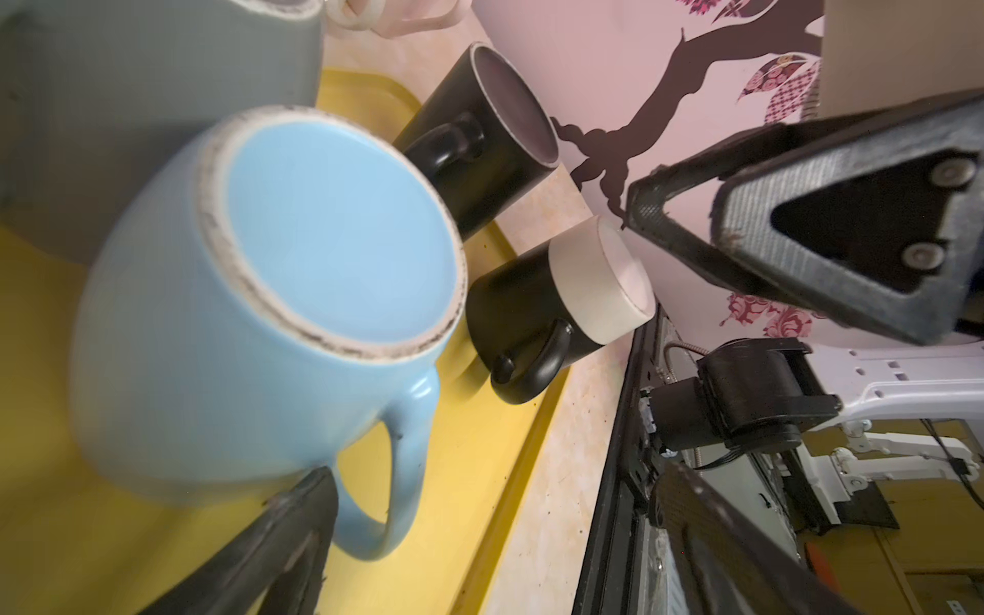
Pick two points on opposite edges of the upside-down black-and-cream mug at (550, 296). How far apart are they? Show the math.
Actual span ~ 7.3 cm
Edge pixels: (526, 252), (584, 356)
Span in pixels = sqrt((584 - 526)**2 + (356 - 252)**2) = 119 px
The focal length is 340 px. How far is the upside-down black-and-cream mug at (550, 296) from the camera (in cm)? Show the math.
Distance from the camera = focal length * actual span / span in pixels = 340 * 7.3 / 119 = 20.9 cm
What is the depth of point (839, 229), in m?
0.120
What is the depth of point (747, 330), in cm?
60.0
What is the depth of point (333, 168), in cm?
7.9
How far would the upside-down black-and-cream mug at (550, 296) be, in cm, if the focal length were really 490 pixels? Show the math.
Distance from the camera = focal length * actual span / span in pixels = 490 * 7.3 / 119 = 30.1 cm
